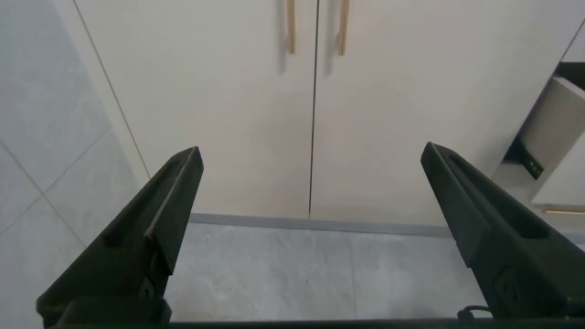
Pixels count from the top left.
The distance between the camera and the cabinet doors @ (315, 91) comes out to 551 millimetres.
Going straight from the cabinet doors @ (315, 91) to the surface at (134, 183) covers 493 millimetres.
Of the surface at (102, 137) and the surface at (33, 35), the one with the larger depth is the surface at (102, 137).
